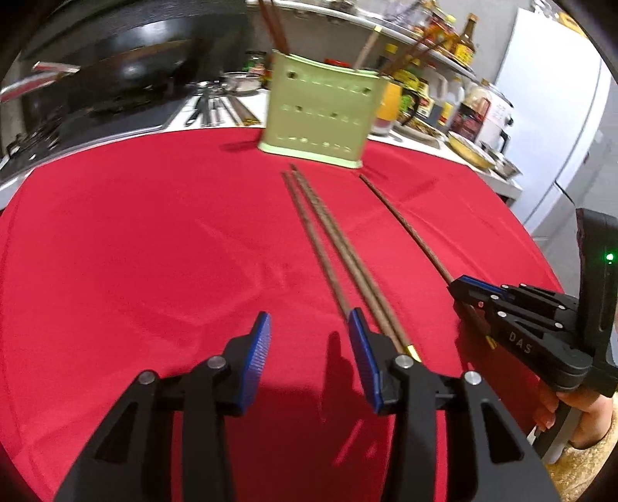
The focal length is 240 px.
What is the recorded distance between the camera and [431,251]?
0.723ft

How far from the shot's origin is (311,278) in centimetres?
17.4

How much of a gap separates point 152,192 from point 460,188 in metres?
0.475

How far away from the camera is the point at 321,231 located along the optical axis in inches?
8.16

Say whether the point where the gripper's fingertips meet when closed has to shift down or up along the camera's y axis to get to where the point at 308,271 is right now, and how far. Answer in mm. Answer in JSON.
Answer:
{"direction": "up", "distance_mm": 26}

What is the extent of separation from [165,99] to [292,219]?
19.93 inches

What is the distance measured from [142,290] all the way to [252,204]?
123mm

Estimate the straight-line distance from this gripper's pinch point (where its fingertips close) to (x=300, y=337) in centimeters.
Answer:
2.0

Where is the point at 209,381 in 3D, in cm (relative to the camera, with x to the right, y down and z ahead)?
(-3.2, 3.9, 6.5)

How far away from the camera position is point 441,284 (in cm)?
19.7

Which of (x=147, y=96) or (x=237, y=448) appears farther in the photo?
(x=147, y=96)

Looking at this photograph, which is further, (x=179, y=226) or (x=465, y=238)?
(x=465, y=238)

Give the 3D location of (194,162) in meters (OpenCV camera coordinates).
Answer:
(-0.134, -0.115, 0.242)

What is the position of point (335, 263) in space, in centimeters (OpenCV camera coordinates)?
(2.1, 0.3, 18.7)

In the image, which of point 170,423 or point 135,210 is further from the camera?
point 135,210

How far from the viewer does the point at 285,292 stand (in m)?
0.163

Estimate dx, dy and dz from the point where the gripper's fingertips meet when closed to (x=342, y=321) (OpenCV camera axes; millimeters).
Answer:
(23, 7, 26)

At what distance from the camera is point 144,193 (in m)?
0.195

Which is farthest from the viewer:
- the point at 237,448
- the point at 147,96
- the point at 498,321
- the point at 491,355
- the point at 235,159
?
the point at 147,96

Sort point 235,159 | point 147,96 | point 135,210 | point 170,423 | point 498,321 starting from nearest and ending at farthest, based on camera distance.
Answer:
point 170,423 < point 498,321 < point 135,210 < point 235,159 < point 147,96

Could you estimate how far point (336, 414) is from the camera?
117 millimetres

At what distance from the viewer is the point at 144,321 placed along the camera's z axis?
4.92 inches

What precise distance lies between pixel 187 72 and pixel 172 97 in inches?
7.87

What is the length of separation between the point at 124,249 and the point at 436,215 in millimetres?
342

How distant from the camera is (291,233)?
20.0 cm

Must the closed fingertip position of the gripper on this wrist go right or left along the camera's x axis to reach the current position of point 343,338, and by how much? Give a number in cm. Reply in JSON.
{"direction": "right", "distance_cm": 2.3}

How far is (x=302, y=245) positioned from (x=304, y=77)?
191 millimetres
